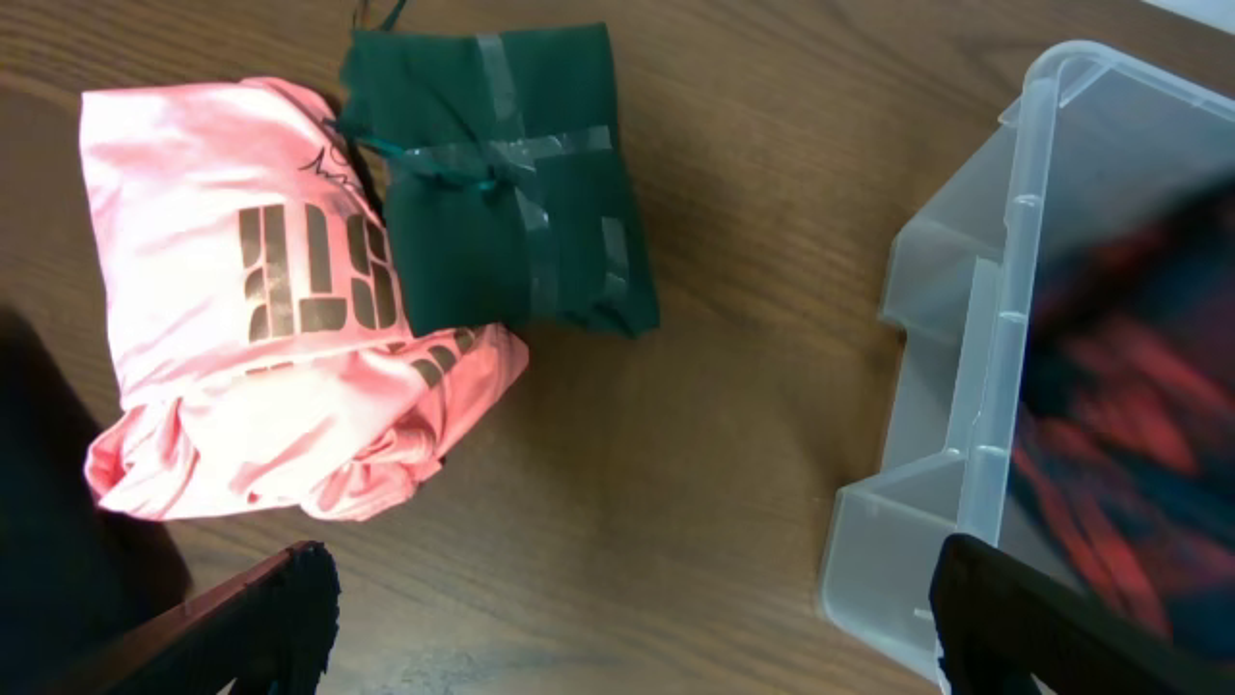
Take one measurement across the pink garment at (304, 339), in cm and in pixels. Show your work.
Actual size ≈ 20.9 cm
Edge pixels: (300, 86), (307, 513)
Size in pixels = √((307 - 300)² + (513 - 86)²) = 427 px
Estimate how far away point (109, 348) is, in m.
0.294
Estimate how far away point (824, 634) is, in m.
0.314
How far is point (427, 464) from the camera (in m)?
0.287
